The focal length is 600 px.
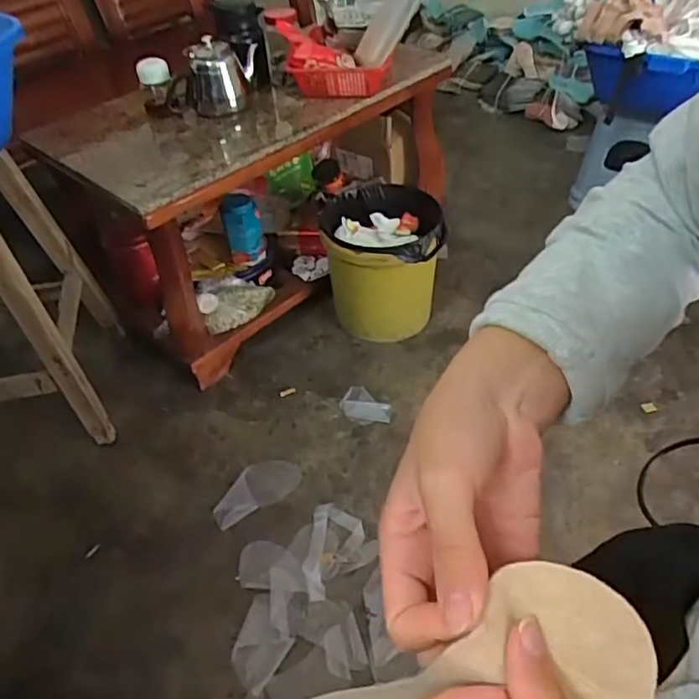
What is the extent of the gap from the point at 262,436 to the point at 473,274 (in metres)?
0.688

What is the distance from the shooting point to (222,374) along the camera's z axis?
4.253ft

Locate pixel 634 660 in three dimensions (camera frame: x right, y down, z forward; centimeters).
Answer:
(10.8, 11.7, 22.6)

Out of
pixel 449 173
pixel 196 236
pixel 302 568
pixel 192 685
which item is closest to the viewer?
pixel 192 685

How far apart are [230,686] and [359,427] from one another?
19.86 inches

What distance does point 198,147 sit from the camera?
1295 millimetres

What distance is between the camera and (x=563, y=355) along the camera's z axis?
11.37 inches

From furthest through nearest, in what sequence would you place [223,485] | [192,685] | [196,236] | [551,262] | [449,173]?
1. [449,173]
2. [196,236]
3. [223,485]
4. [192,685]
5. [551,262]

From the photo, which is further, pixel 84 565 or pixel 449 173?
pixel 449 173

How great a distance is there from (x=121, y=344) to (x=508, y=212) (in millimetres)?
1160

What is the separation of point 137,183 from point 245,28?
549 mm

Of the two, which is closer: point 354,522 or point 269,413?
point 354,522

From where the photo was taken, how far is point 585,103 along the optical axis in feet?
6.352

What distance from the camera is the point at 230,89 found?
4.186 feet

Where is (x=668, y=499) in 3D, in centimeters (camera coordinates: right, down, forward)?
(56.2, 26.4, 105.7)

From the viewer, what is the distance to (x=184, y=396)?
1282 mm

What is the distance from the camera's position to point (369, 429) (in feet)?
3.964

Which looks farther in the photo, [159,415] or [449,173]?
[449,173]

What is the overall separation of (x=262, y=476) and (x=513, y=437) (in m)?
0.918

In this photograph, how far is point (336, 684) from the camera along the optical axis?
875mm

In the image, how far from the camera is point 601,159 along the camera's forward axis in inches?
58.96

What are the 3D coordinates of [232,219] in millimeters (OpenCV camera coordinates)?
(-260, -289, 1332)

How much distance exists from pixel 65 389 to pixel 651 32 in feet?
4.593
